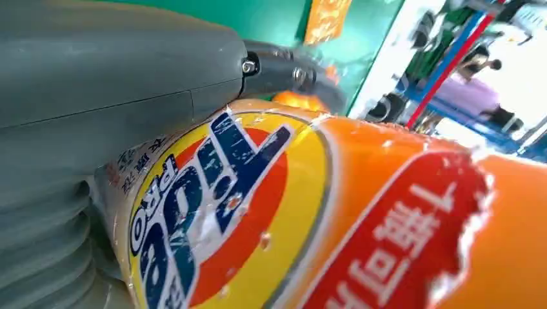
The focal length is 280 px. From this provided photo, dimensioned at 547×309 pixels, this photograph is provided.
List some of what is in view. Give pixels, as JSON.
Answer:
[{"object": "label", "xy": [213, 213]}]

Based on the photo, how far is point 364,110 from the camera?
89.6 cm

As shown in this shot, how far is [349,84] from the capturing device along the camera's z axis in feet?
2.259
